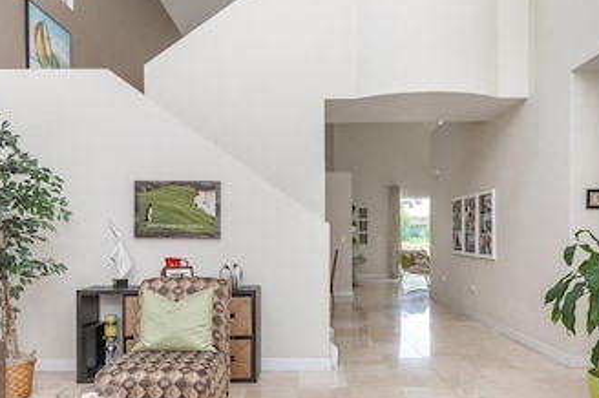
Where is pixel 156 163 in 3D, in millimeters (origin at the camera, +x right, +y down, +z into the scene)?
(-1371, -334, 5230)

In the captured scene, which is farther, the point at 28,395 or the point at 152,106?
the point at 152,106

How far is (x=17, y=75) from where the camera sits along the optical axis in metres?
5.22

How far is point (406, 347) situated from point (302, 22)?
3877mm

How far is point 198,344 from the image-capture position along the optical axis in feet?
13.7

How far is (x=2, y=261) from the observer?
14.1 ft

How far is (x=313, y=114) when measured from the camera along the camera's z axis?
20.4 feet

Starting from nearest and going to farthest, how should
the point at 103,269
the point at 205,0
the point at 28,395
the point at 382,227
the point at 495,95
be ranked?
the point at 28,395 → the point at 103,269 → the point at 495,95 → the point at 205,0 → the point at 382,227

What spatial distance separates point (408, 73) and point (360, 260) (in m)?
8.98

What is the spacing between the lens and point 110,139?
524cm

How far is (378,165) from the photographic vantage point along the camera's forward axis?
15579 millimetres

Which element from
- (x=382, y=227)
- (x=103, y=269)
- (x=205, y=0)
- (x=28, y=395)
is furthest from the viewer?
(x=382, y=227)

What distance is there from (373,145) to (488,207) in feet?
27.7

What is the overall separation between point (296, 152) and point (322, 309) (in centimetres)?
192

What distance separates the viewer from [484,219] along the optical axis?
744cm

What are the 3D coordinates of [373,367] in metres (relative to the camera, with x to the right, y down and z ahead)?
(0.72, 1.65, 5.23)

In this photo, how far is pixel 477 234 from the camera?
25.3 feet

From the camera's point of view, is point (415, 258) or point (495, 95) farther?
point (415, 258)

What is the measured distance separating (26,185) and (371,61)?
373 centimetres

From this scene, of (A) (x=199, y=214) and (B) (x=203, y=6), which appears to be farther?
(B) (x=203, y=6)

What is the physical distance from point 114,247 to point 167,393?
200 centimetres

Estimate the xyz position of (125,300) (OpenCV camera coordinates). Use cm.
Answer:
(-155, 91, 481)

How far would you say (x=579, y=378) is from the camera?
4.77m
